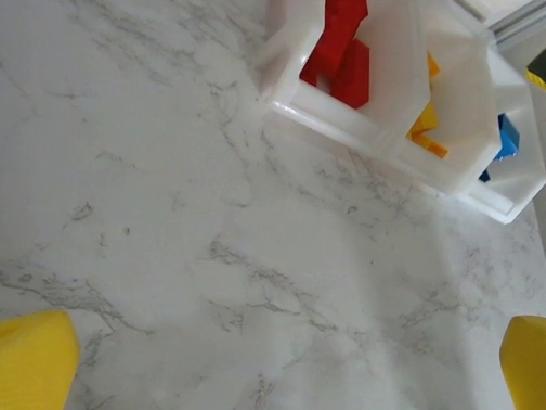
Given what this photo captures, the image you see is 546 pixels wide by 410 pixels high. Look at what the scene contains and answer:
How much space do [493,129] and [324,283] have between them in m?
0.241

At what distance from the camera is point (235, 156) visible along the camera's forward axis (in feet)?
1.034

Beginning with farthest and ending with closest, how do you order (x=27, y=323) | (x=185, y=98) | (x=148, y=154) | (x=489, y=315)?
(x=489, y=315) → (x=185, y=98) → (x=148, y=154) → (x=27, y=323)

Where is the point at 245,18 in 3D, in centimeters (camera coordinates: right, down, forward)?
(-2.3, -15.8, 36.0)

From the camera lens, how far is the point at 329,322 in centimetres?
32.8

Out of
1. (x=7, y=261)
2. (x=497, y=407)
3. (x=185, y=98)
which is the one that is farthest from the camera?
(x=497, y=407)

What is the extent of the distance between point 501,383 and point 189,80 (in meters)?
0.445

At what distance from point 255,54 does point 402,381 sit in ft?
0.999

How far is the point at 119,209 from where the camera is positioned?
0.829 ft

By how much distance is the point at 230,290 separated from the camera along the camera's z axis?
283 millimetres

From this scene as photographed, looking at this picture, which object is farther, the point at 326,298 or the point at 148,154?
the point at 326,298

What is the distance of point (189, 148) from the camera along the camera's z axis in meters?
0.293

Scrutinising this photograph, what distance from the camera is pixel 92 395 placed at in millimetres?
219

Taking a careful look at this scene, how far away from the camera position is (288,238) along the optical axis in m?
0.325

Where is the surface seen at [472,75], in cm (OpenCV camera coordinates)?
(21.7, -14.1, 45.1)

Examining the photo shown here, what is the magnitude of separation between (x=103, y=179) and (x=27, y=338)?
0.187m

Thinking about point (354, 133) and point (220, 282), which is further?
point (354, 133)

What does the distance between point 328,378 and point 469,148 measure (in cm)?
27.0

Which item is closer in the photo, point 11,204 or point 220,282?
point 11,204

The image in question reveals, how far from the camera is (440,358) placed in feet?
1.308

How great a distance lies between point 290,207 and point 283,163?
0.037 m

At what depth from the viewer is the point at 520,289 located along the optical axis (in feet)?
1.769

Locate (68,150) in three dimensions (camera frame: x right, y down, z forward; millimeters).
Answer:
(-117, -31, 244)
